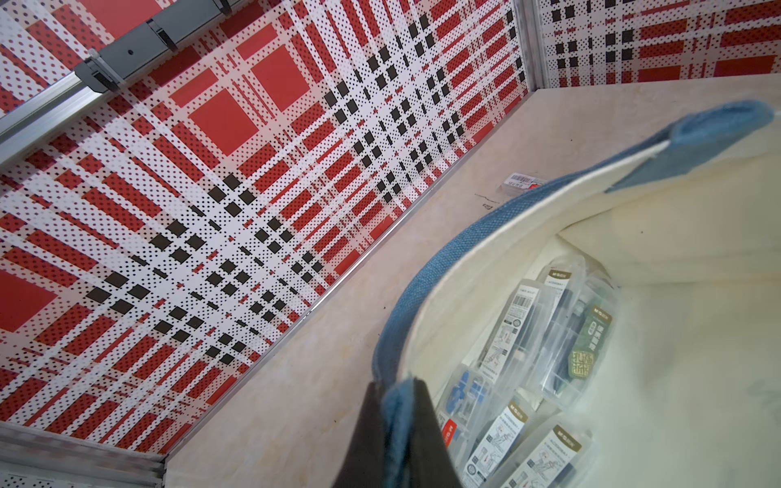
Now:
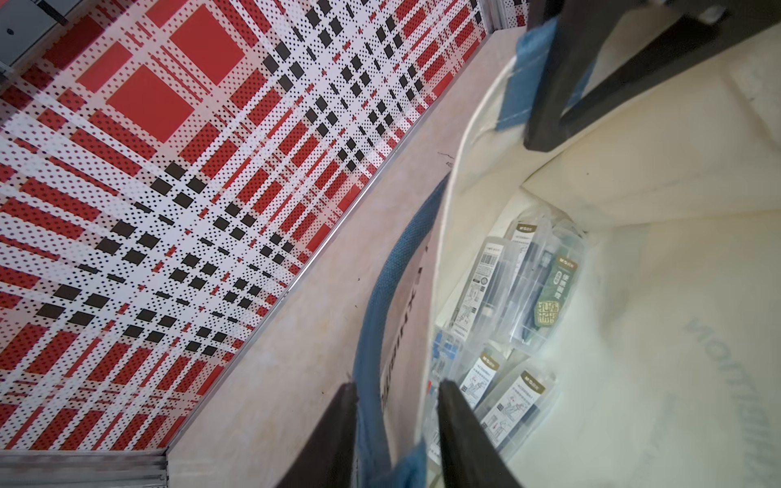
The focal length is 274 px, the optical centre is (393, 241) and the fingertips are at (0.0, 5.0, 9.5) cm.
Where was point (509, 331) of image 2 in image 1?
[541, 379]
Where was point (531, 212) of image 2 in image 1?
[564, 259]
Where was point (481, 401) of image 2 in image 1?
[508, 456]
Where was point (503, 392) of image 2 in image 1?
[533, 446]
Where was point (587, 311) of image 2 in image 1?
[624, 366]
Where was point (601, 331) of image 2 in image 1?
[643, 388]
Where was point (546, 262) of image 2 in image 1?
[579, 311]
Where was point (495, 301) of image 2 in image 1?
[528, 345]
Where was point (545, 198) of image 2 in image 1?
[582, 248]
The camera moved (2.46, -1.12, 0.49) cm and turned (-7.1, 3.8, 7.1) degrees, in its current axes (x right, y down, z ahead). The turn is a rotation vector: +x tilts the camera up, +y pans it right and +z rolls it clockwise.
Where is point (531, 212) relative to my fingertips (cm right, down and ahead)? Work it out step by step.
Match in image 1: (564, 259)
Lens distortion: small
Corrected for the turn = (564, 259) rotated by (7.1, -3.8, -7.1) degrees = (539, 206)
Shift in x = 539 − 531 = 8 px, too small to triangulate
Depth ≈ 28.2 cm
Right of the camera ≈ 14.2 cm
Down from the camera ≈ -2.8 cm
From the fingertips = (right, down, depth) − fingertips = (14.2, -2.8, 28.2) − (0.0, 5.0, 9.5) = (14.2, -7.8, 18.7) cm
Is that point where the fingertips would close? no
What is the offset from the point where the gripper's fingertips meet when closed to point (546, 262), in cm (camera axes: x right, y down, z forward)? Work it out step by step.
Match in image 1: (579, 311)
Lens distortion: small
Corrected for the turn = (579, 311) rotated by (7.1, -3.8, -7.1) degrees = (555, 253)
Shift in x = 555 − 546 = 9 px, too small to triangulate
Depth ≈ 27.3 cm
Right of the camera = (x − centre x) × depth ÷ focal length = (546 − 393) × 27.3 ÷ 274 = 15.2 cm
Down from the camera = (y − centre y) × depth ÷ focal length = (262 − 241) × 27.3 ÷ 274 = 2.1 cm
From the fingertips = (right, down, depth) − fingertips = (15.2, 2.1, 27.3) − (0.0, 5.0, 9.5) = (15.2, -2.9, 17.8) cm
Is that point where the fingertips would close? no
